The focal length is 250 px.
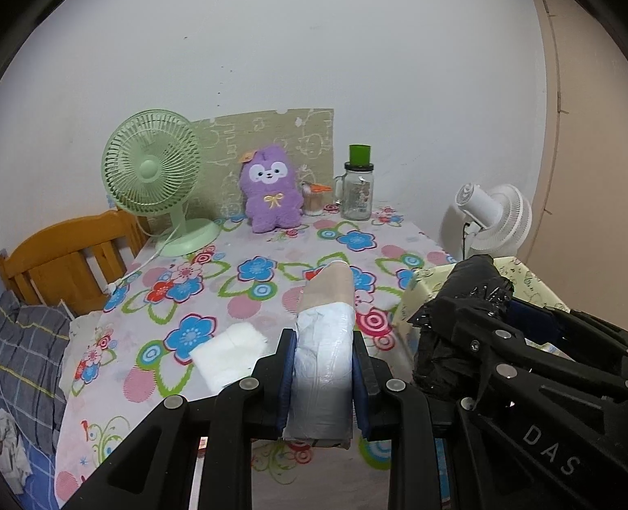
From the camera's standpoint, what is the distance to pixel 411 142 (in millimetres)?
696

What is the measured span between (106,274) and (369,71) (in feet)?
3.373

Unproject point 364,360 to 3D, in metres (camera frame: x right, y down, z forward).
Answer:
(0.020, 0.042, 0.092)

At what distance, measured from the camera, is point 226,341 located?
276mm

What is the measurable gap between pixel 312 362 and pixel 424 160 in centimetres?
81.8

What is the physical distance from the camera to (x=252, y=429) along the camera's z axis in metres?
0.061

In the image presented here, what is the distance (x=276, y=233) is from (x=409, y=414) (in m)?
0.542

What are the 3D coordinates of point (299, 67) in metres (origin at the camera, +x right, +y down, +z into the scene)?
(-0.041, -0.500, 0.528)

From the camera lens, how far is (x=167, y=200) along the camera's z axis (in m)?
0.430

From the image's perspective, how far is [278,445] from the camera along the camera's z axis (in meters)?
0.191

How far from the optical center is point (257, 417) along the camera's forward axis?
64 millimetres

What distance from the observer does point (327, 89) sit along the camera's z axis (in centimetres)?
57.6

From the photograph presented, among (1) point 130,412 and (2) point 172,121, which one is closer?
(1) point 130,412

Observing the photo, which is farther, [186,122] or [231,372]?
[186,122]

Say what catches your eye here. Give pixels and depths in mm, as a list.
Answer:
- purple plush (270, 191): 564 mm
- green lid (360, 156): 557 mm
- floral tablecloth (194, 297): 391 mm
- folded white cloth (231, 354): 264 mm
- green desk fan (154, 171): 374 mm

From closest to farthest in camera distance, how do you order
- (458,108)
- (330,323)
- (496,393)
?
(496,393)
(330,323)
(458,108)

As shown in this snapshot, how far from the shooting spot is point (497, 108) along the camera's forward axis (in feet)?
2.177

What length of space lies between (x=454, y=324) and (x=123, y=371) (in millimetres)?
390
